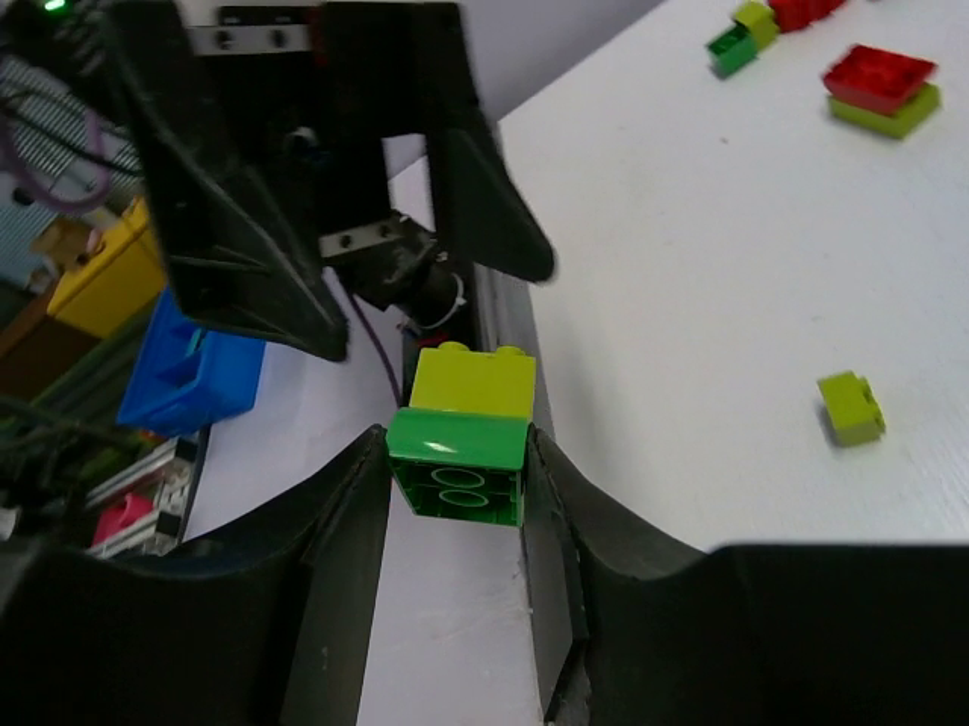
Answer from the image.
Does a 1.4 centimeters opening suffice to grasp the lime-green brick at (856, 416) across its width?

no

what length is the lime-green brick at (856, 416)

The longest measurement of the lime-green brick at (856, 416) is around 4.0 centimeters.

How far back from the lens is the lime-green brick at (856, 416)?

Seen from the camera, the lime-green brick at (856, 416) lies at a depth of 31.8 centimeters.

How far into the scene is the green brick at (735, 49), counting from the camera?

Along the camera's viewing axis, the green brick at (735, 49) is 51.8 centimeters out.

